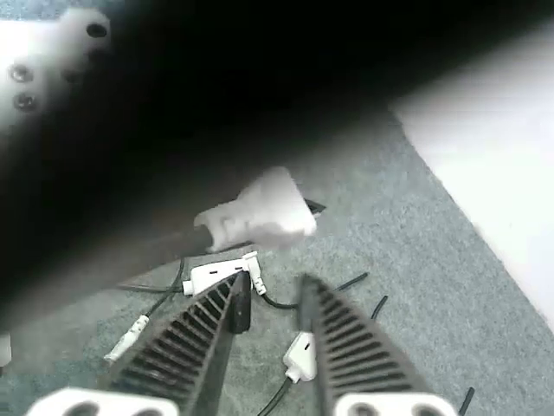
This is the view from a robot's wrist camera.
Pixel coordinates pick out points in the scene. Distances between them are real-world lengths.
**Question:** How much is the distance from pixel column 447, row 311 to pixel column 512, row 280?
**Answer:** Approximately 124 mm

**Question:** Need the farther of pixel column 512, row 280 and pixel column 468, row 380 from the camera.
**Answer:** Pixel column 512, row 280

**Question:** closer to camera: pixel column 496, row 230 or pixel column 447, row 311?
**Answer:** Pixel column 447, row 311

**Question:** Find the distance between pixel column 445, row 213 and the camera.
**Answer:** Approximately 502 mm

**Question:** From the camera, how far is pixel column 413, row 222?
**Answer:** Approximately 473 mm

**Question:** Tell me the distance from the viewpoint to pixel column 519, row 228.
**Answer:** Approximately 464 mm

